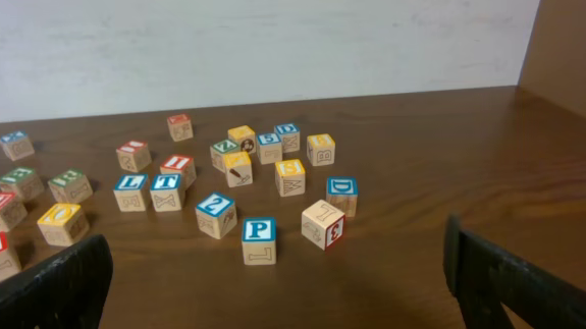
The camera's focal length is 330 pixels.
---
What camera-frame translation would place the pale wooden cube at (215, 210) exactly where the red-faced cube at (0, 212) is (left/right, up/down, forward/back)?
left by 0.225m / down by 0.005m / forward by 0.013m

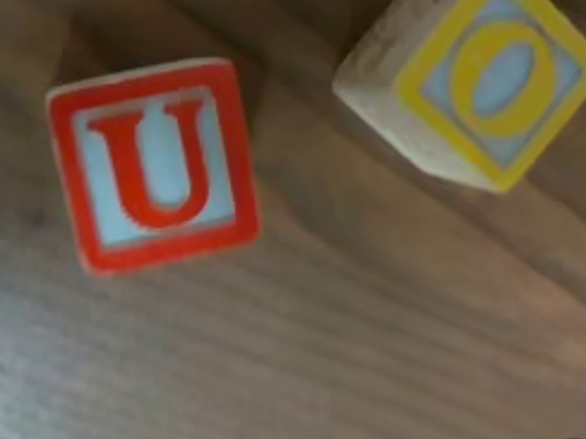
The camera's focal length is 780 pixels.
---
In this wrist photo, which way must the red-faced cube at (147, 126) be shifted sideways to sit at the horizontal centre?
right

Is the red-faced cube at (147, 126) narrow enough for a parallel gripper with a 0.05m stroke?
yes

